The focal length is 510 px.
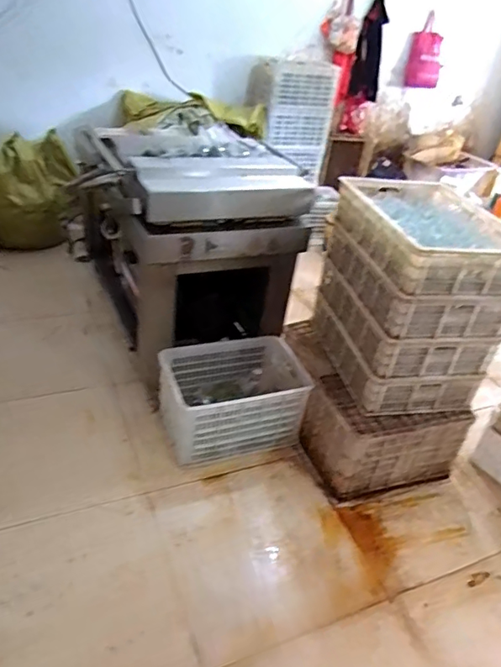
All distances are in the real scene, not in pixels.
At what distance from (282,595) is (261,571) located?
0.090 m

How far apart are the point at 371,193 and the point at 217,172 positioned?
59.9 cm

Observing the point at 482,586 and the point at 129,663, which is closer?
the point at 129,663

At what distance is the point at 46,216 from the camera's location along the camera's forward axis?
8.405ft

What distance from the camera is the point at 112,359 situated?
213.5cm

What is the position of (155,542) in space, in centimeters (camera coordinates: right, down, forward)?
(-29.6, 64.7, 157.0)

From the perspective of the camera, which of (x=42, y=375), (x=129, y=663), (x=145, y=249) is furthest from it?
(x=42, y=375)

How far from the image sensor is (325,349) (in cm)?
198.3

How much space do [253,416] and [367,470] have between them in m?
0.434

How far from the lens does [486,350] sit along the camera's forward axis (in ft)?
5.464

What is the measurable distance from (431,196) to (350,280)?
55.5 cm

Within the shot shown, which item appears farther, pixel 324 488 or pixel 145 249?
pixel 324 488

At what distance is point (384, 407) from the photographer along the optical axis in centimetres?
170.9

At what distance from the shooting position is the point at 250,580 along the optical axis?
151.8cm

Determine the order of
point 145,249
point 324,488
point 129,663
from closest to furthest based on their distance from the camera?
point 129,663 → point 145,249 → point 324,488

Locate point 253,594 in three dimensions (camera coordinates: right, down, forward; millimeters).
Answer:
(9, 765, 1485)

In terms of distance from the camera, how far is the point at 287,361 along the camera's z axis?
2.075 metres

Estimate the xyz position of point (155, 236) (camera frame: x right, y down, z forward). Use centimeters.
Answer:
(-30.2, -30.7, 160.4)

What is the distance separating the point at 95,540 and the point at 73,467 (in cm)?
30.2

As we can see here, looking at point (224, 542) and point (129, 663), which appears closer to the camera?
point (129, 663)

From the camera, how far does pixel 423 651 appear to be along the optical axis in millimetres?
1396

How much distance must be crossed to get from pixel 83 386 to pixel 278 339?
80.2 cm

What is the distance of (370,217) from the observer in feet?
5.620
